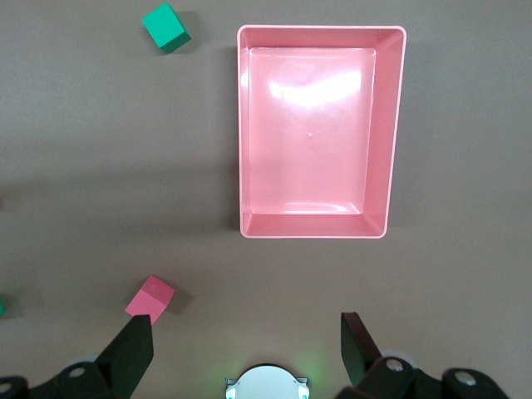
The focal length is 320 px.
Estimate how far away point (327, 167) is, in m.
0.601
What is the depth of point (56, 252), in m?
0.647
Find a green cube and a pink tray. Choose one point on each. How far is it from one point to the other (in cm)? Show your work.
Green cube: pixel (169, 32), depth ≈ 49.9 cm
Pink tray: pixel (320, 86), depth ≈ 56.4 cm
Offset across the image ≈ 25.5 cm
Depth offset = 56.4 − 49.9 = 6.5 cm
Distance = √(offset across the image² + depth offset²) = √(25.5² + 6.5²) = 26.3 cm
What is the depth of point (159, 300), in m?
0.617
